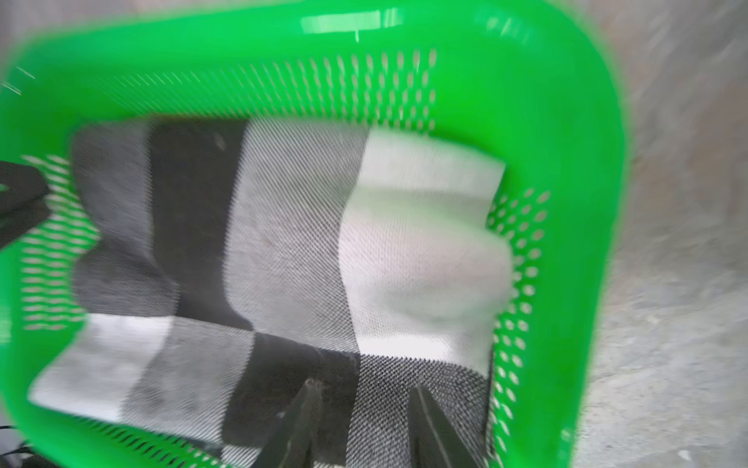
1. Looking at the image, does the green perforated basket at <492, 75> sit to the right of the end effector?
Yes.
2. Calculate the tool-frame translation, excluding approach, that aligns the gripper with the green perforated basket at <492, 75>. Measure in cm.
right: 5.5 and up: 9.7
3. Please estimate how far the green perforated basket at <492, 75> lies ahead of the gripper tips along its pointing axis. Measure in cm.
7.2
